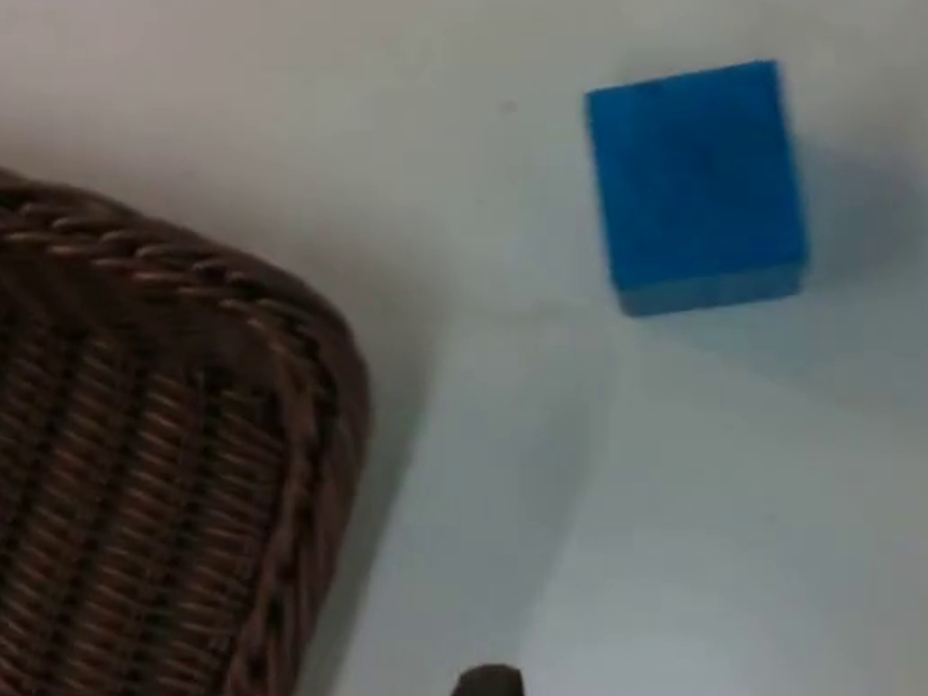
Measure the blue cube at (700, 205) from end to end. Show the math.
Real size ≈ 6.2 cm
Opposite edges: (682, 73), (715, 307)
Size in the image = √((715 − 682)² + (307 − 73)²) = 236 px
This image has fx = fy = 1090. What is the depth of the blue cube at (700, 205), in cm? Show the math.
Distance from the camera = focal length × real size ÷ size in the image = 1090 × 6.2 ÷ 236 = 28.6 cm
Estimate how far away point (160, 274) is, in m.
0.265
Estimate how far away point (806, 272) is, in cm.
31.2
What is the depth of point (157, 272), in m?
0.266
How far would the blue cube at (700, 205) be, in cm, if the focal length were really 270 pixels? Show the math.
Distance from the camera = focal length × real size ÷ size in the image = 270 × 6.2 ÷ 236 = 7.1 cm
